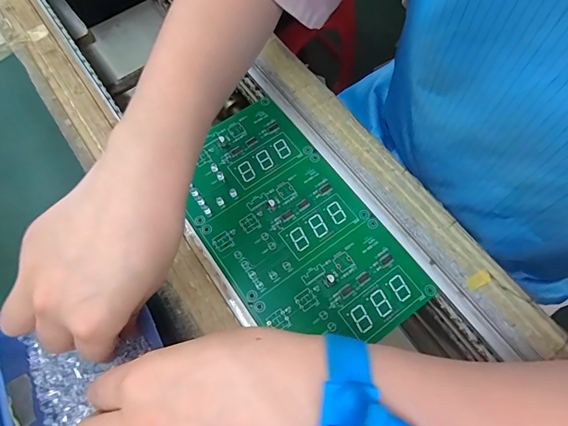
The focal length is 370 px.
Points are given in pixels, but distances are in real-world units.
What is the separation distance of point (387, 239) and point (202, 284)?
150 millimetres

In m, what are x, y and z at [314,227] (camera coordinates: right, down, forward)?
(0.025, 0.012, 0.303)

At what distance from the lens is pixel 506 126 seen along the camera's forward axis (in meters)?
0.234

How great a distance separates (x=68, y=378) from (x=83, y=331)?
9.5cm

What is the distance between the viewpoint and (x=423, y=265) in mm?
286

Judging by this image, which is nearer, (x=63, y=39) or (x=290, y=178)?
(x=290, y=178)

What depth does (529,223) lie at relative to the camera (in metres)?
0.264

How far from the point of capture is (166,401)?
0.160 meters

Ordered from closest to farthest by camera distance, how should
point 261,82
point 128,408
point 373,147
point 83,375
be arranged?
point 128,408 → point 83,375 → point 373,147 → point 261,82

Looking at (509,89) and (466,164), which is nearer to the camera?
(509,89)

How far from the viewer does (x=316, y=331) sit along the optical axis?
10.70 inches

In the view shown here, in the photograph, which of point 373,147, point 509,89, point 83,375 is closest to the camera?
point 509,89

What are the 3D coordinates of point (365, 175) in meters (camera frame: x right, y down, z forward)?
(0.069, -0.032, 0.308)

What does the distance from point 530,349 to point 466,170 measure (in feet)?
0.446

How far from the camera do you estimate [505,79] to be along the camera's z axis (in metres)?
0.218

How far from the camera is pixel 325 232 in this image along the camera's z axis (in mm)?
300

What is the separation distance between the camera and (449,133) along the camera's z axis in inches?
10.85

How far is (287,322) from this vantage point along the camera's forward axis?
0.900ft

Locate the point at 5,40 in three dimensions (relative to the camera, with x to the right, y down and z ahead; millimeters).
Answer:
(-283, -175, 371)

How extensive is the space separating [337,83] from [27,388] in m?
1.078

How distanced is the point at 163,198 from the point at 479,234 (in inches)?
10.41

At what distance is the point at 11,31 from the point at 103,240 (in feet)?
1.087

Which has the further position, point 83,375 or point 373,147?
point 373,147
